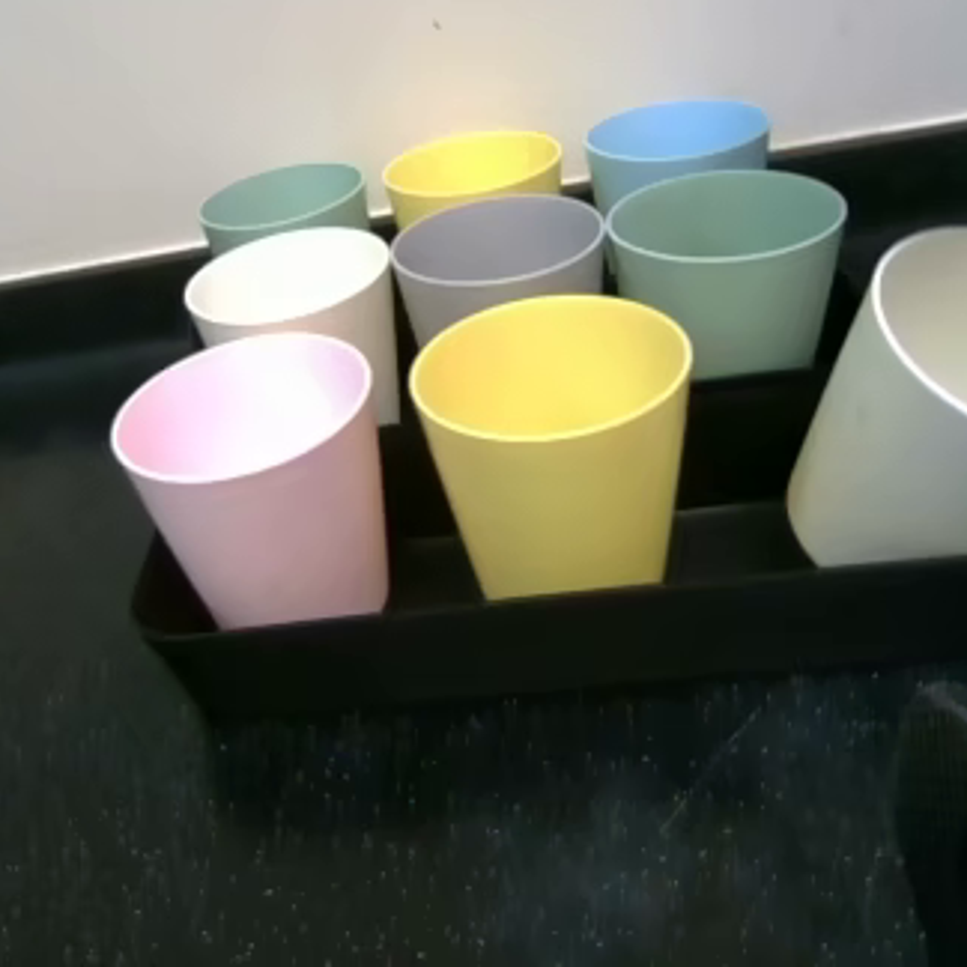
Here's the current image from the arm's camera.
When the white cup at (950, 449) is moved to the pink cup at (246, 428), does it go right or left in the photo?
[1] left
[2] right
1
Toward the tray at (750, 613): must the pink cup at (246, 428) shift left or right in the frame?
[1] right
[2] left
1
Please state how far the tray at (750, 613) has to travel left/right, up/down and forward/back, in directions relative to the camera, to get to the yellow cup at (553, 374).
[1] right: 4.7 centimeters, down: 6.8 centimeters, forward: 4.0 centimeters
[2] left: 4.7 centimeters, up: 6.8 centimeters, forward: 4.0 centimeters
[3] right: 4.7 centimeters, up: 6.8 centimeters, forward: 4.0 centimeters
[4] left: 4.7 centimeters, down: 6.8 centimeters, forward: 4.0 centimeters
2
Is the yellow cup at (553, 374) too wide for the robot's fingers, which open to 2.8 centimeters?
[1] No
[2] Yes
2
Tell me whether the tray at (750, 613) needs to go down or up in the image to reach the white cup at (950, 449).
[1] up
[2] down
1
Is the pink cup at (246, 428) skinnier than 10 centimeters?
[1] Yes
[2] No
1
